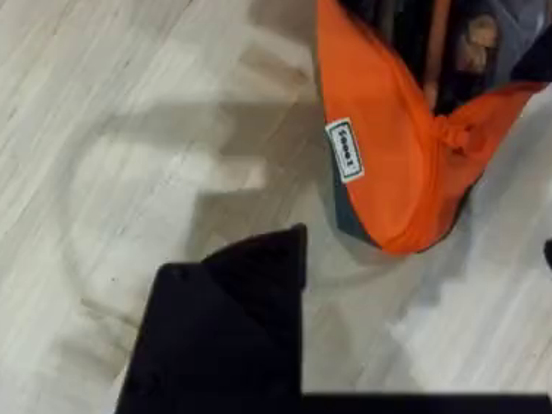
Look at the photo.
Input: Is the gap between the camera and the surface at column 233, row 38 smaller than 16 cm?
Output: No.
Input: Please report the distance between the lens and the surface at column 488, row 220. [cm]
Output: It's about 37.1 cm away.
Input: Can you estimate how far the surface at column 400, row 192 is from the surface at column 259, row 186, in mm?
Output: About 100 mm, straight-line.
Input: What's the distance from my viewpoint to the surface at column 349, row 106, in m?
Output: 0.310 m from the camera.
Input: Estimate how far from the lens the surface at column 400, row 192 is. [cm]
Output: Approximately 29.8 cm.
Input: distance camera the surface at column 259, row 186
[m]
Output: Its depth is about 0.357 m.
